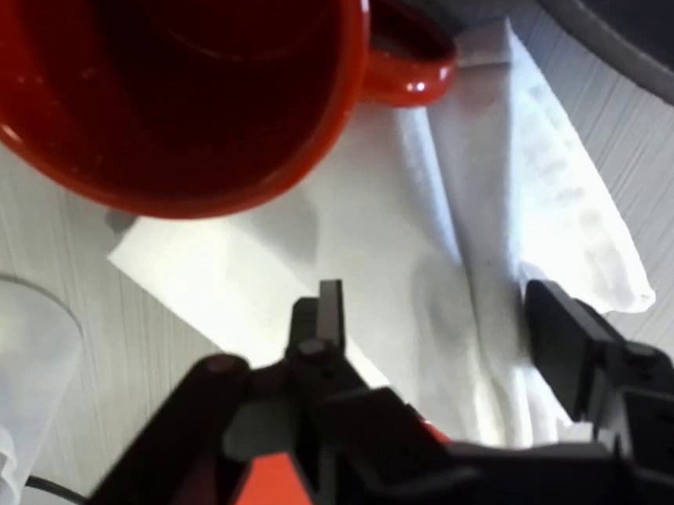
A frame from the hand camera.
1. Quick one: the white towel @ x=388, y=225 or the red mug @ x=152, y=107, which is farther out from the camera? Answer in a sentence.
The white towel is farther.
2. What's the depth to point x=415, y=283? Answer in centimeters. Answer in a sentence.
The depth is 19.7 cm.
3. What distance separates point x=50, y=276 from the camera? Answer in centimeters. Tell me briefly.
Looks like 27.2 cm.
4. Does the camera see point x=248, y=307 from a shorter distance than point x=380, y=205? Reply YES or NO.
NO
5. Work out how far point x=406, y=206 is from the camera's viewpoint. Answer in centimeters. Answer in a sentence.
Its depth is about 18.3 cm.
